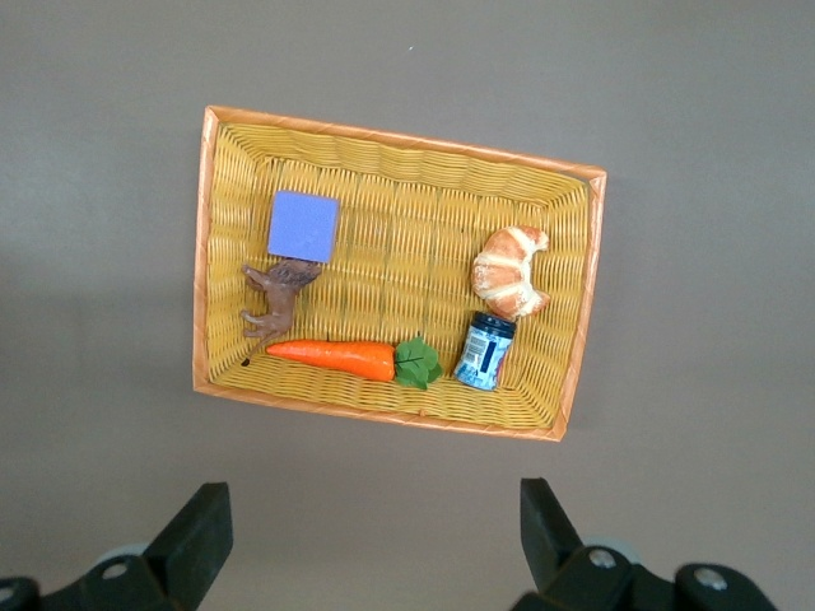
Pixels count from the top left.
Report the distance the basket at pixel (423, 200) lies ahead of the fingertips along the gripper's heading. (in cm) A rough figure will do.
39 centimeters.
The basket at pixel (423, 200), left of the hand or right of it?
Right.
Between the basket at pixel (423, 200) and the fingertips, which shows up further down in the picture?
The fingertips.
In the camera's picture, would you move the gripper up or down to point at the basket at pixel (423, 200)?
Up.
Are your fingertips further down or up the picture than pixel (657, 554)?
Up.
